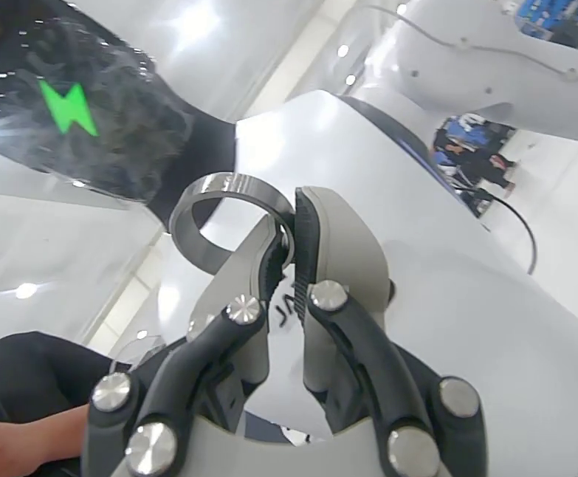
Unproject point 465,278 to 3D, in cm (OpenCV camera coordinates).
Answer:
(14.2, 3.1, 26.5)

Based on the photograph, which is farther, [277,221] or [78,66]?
[78,66]

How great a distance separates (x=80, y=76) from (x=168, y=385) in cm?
32.0

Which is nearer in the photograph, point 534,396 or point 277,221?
point 277,221

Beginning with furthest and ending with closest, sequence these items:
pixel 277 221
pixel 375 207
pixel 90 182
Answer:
pixel 90 182 → pixel 375 207 → pixel 277 221

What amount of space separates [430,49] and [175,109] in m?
0.256

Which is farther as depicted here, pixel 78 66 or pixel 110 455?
pixel 78 66

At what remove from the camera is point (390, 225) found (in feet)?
0.862

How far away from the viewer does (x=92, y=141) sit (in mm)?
305

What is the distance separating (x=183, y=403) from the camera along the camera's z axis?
0.068 m

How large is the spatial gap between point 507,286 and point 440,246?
68mm

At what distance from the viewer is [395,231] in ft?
0.861

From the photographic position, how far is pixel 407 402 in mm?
66

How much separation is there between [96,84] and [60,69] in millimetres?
29

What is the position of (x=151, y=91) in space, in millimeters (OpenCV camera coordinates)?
(-134, -145, 309)

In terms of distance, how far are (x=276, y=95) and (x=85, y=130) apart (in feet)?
12.685

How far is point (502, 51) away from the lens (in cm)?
28.6

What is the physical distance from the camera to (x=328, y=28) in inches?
142.73

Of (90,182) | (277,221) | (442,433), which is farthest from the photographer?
(90,182)

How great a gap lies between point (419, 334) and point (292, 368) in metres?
0.102

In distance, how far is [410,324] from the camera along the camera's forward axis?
0.854 ft

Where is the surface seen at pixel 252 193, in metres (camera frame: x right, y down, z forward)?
(-0.013, -0.017, 0.117)

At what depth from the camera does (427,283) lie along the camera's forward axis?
262 millimetres
